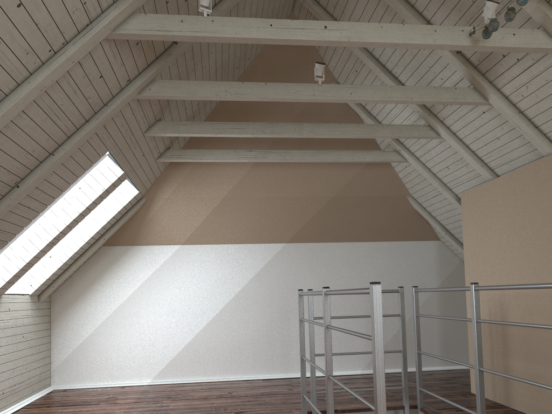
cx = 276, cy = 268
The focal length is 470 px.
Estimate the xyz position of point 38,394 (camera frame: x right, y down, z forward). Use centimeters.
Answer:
(-198, 105, 395)

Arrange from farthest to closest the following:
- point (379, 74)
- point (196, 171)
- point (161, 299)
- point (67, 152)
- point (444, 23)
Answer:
point (161, 299)
point (196, 171)
point (379, 74)
point (444, 23)
point (67, 152)

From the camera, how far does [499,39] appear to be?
83.9 inches

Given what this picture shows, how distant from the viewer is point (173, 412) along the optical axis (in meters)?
3.28

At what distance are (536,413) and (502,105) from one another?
1.84m

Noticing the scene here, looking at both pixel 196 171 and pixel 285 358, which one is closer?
pixel 196 171

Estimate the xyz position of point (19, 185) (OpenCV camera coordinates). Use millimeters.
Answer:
(-1274, -415, 2357)

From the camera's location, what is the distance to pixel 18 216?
2634 millimetres

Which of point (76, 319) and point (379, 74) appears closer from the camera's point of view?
point (379, 74)

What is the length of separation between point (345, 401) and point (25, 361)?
2510 mm

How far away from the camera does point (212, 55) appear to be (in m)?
3.01

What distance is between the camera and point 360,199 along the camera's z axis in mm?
4456

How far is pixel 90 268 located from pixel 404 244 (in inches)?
120

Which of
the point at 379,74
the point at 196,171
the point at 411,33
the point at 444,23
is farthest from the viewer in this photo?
the point at 196,171

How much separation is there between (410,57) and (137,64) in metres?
1.70

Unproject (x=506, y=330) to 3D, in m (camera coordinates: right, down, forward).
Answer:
(1.54, 0.41, 3.16)

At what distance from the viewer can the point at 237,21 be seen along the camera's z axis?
1.99 m

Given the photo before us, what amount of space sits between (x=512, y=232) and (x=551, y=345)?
0.76 m

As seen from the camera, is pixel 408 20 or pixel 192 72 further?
pixel 192 72

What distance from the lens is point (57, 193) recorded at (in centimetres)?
280

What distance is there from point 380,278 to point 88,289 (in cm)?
280

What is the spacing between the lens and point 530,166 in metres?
2.89

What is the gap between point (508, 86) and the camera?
262 centimetres
